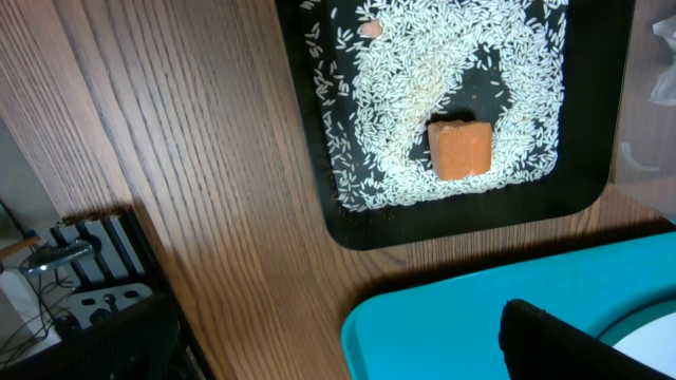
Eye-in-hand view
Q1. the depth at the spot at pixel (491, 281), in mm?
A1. Looks like 301 millimeters.

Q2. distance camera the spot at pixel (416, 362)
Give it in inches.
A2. Estimated at 13.3 inches.

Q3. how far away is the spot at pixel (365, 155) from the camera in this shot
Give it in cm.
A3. Its depth is about 24.8 centimeters.

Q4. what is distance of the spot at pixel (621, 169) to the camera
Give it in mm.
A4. 261 millimeters from the camera.

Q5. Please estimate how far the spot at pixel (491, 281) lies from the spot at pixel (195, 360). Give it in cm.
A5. Somewhere around 27.7 centimeters.

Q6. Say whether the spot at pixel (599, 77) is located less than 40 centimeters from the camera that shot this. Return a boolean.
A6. True

